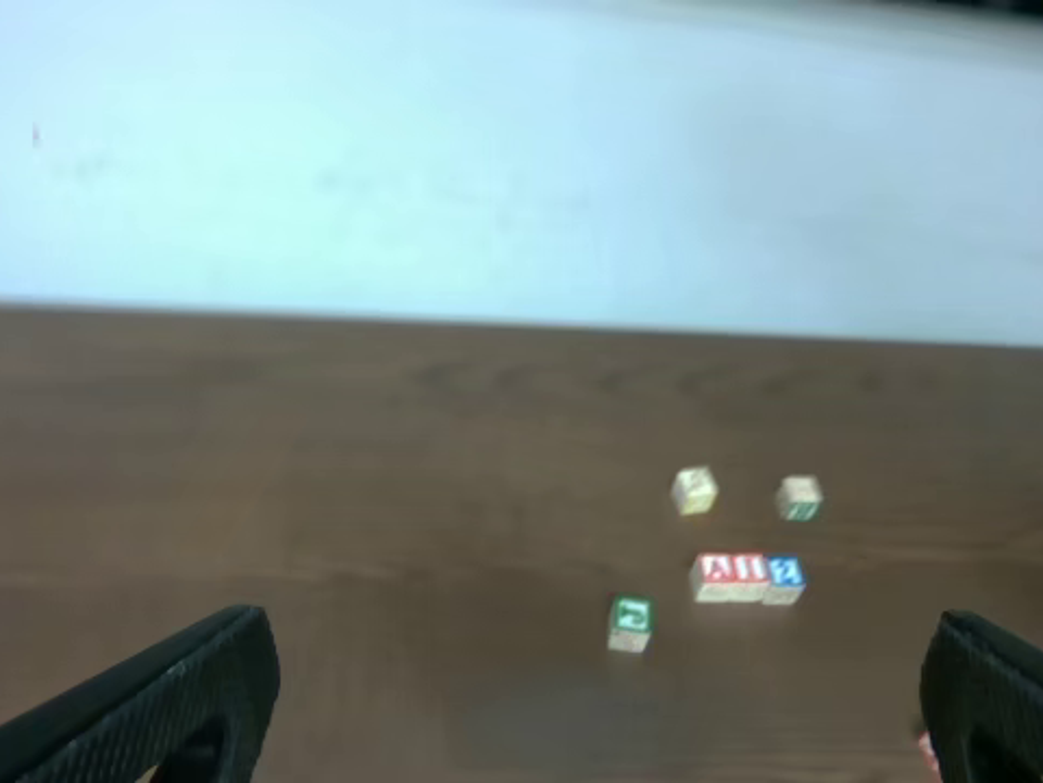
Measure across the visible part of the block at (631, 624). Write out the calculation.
Real size ≈ 4.2 cm
Endpoints: (631, 597), (631, 651)
Size in pixels = 651 - 597 = 54 px
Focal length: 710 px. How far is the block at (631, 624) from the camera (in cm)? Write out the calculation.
Distance = focal length · real size / size in pixels = 710 · 4.2 / 54 = 55.2 cm
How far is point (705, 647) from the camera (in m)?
0.583
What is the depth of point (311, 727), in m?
0.496
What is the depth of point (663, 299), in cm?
89.6
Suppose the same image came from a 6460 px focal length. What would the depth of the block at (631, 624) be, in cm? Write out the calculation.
Distance = focal length · real size / size in pixels = 6460 · 4.2 / 54 = 502.4 cm
